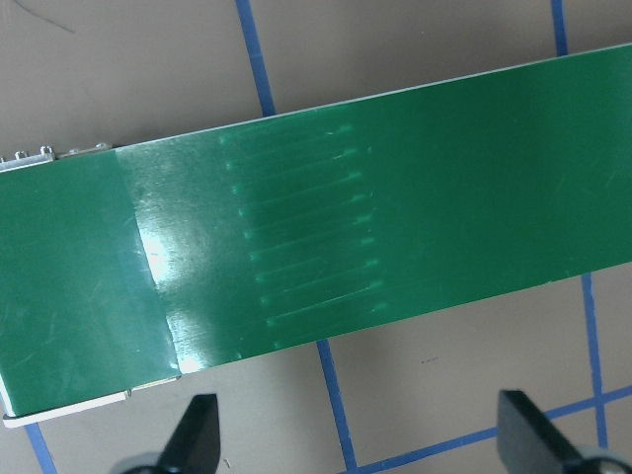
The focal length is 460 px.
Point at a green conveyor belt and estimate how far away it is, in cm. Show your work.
Position in the image: (176, 256)
Edges: (293, 113), (341, 333)
Apparent span = sqrt((341 - 293)**2 + (333 - 113)**2) = 225 px
Physical span ~ 14.8 cm
Depth = focal length * physical span / apparent span = 460 * 14.8 / 225 = 30.3 cm
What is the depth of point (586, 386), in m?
0.425
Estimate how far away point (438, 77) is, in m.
0.361
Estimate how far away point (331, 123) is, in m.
0.290
